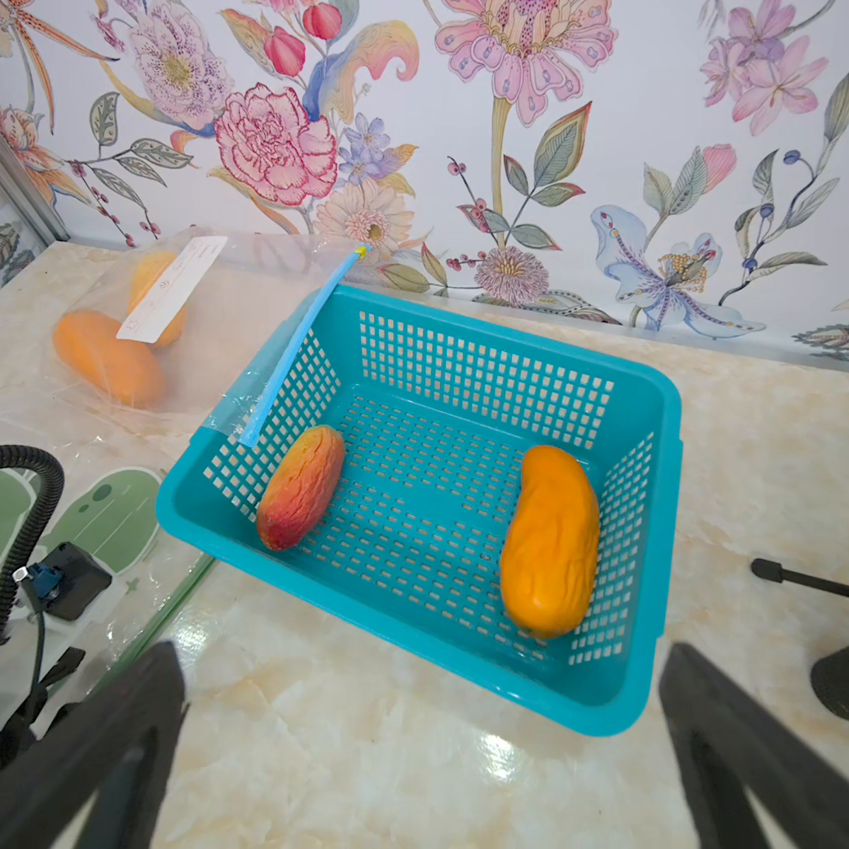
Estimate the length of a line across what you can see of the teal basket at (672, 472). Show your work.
Actual span ≈ 26.4 cm
Opposite edges: (383, 639), (529, 334)
Span in pixels = sqrt((529 - 383)^2 + (639 - 334)^2) = 338 px
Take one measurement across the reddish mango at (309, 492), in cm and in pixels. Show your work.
Actual span ≈ 5.3 cm
Opposite edges: (274, 475), (329, 502)
Span in pixels = sqrt((329 - 274)^2 + (502 - 475)^2) = 61 px
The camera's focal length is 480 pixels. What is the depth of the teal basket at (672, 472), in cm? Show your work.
Depth = focal length * actual span / span in pixels = 480 * 26.4 / 338 = 37.5 cm
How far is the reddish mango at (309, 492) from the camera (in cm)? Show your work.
Depth = focal length * actual span / span in pixels = 480 * 5.3 / 61 = 41.7 cm
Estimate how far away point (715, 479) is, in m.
0.454
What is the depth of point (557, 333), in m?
0.576
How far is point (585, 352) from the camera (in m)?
0.419
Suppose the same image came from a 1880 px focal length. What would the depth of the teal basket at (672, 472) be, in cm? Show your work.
Depth = focal length * actual span / span in pixels = 1880 * 26.4 / 338 = 146.8 cm
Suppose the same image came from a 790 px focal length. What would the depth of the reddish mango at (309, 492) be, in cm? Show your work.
Depth = focal length * actual span / span in pixels = 790 * 5.3 / 61 = 68.6 cm
